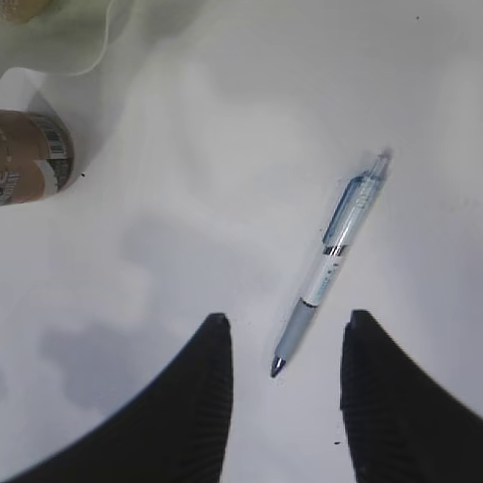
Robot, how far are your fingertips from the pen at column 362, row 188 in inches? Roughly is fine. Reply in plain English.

roughly 6 inches

